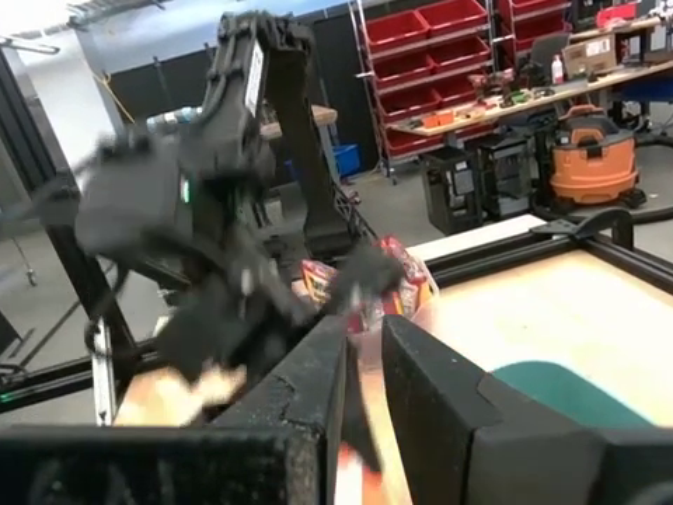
- What's the camera's distance to the point at [394, 133]?
- around 4.30 metres
- What's the camera's distance to the point at [2, 319]?
- around 2.99 metres
- What's the camera's distance to the point at [599, 300]?
- around 0.58 metres
- What's the camera's distance to the point at [452, 77]?
- around 4.22 metres
- What's the camera's distance to the point at [562, 157]?
- around 2.81 metres
- What's the camera's distance to the point at [498, 140]?
- around 2.94 metres
